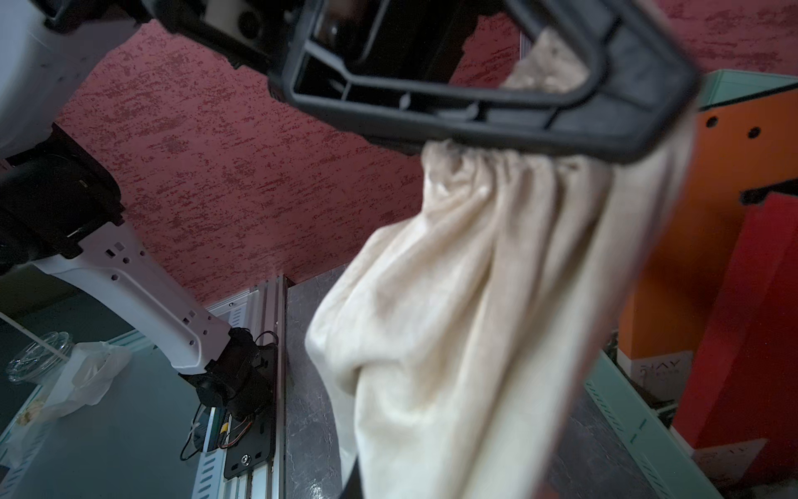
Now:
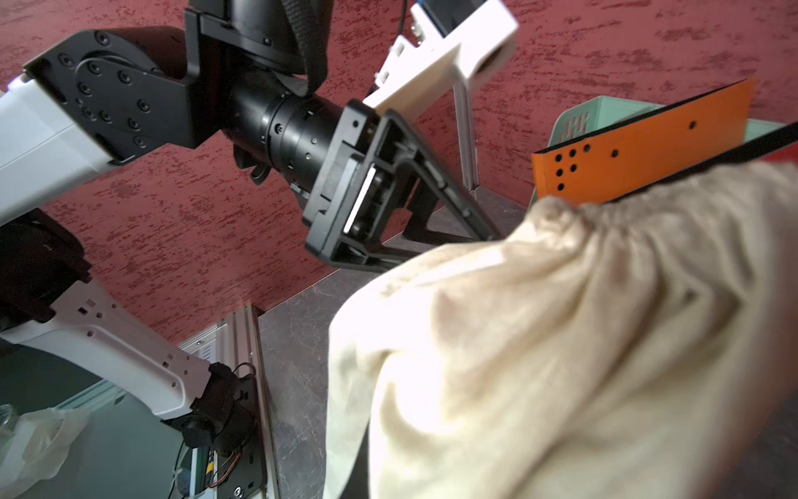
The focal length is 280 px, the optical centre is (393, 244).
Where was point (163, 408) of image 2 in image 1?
[180, 363]
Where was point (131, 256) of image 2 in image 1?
[177, 212]
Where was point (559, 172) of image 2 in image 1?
hidden
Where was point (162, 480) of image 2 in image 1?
[181, 430]
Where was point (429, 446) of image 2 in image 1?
moved
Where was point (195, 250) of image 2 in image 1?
[234, 214]
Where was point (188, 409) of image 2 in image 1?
[203, 370]
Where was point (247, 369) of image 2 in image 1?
[270, 338]
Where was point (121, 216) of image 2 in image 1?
[170, 171]
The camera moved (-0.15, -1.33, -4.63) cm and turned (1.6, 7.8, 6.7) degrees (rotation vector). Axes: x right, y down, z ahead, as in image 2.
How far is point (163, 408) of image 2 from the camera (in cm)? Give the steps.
Same point in image 1: (180, 363)
Lens distortion: small, but non-square pixels can throw off triangulation
Depth by eye ≈ 35.0 cm
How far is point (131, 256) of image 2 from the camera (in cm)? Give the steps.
Same point in image 1: (177, 212)
Lens distortion: small
Corrected for the turn = (177, 212) rotated by (-1.6, -7.8, -6.7) degrees = (107, 247)
Parallax in x = 107 − 131 = -24 px
Pixels from centre = 107 − 393 = -286 px
Depth = (focal length × move right − pixels from centre × move ahead) / parallax = (280 × (-0.15) − (-286) × (-4.63)) / (-24) = (-42 − 1324.18) / (-24) = -1366.18 / (-24) = 56.9 cm
